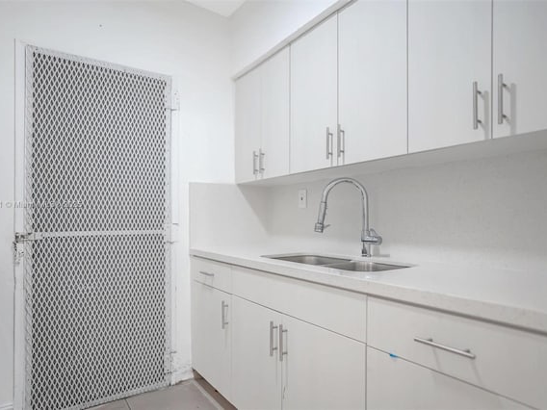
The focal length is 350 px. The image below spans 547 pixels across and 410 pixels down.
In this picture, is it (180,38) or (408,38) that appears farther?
(180,38)

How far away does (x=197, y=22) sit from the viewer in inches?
96.8

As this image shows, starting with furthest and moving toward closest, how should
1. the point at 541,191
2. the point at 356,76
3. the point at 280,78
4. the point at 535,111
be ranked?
the point at 280,78 → the point at 356,76 → the point at 541,191 → the point at 535,111

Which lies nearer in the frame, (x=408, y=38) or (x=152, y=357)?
(x=408, y=38)

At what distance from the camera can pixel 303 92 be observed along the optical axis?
1.91 m

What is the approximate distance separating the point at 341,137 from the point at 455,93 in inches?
21.5

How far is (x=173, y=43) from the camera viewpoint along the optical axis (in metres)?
2.36

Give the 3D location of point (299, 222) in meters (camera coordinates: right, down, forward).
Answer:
(0.17, 0.12, 2.39)

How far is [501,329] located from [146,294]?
1.93m

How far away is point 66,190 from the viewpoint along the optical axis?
196cm

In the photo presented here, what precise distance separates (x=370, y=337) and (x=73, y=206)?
1.73 m

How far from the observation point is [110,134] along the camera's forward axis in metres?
2.10

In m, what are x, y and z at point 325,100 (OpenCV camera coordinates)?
(0.26, -0.52, 1.77)

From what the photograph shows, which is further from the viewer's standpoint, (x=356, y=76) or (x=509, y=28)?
(x=356, y=76)

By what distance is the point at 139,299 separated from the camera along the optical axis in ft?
7.12

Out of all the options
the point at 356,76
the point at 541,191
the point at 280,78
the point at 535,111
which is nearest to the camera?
the point at 535,111

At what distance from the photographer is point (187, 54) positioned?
2.41 metres

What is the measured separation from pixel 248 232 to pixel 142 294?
0.85 m

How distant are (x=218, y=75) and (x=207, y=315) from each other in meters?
1.67

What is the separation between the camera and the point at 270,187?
2.69 m

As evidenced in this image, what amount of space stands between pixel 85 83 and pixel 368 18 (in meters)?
1.59

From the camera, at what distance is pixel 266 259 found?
170cm

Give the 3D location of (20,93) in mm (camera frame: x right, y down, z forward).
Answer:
(-1339, -588, 1831)
